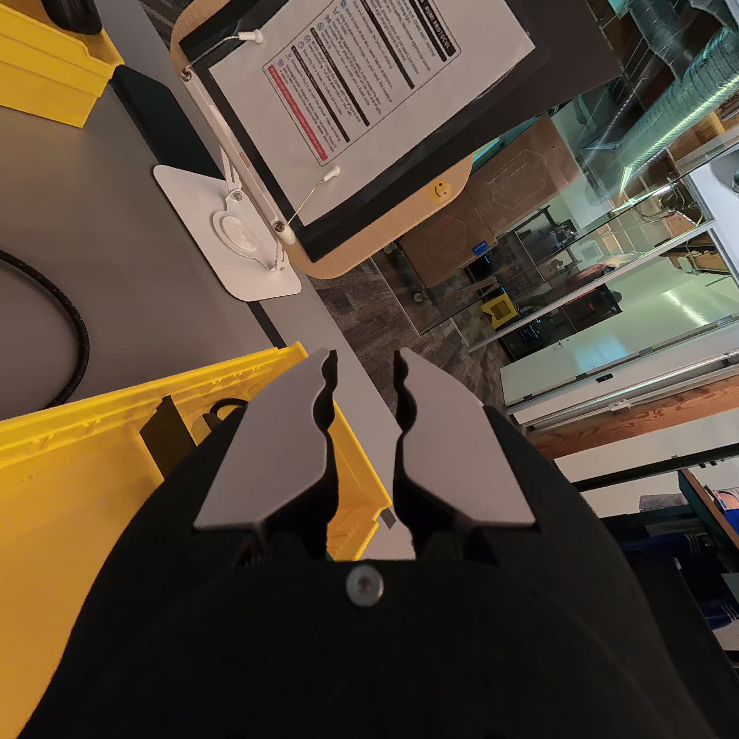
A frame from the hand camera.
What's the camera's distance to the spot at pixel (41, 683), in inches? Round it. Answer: roughly 7 inches
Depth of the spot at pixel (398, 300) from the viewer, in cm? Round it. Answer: roughly 294 centimeters
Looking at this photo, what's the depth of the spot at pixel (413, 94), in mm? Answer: roughly 327 millimeters
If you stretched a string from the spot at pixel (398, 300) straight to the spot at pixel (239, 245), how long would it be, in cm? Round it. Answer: roughly 255 centimeters
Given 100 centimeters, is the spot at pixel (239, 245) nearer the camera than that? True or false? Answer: true
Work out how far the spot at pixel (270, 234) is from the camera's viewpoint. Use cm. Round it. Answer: roughly 56 centimeters
